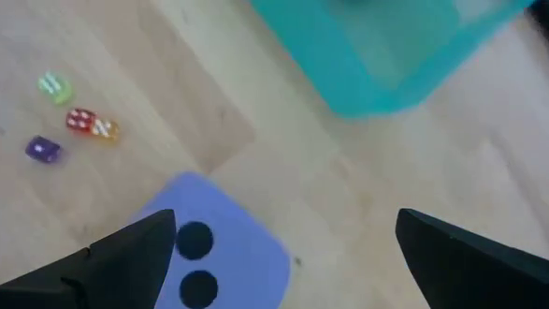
Question: alignment move for the die @ x=212, y=272 (centimeters)?
Answer: left 3.1 centimetres, down 3.8 centimetres

Question: how much further does the gripper need to advance to be level with the die @ x=212, y=272
Give it in centimeters.
Answer: around 2.1 centimetres

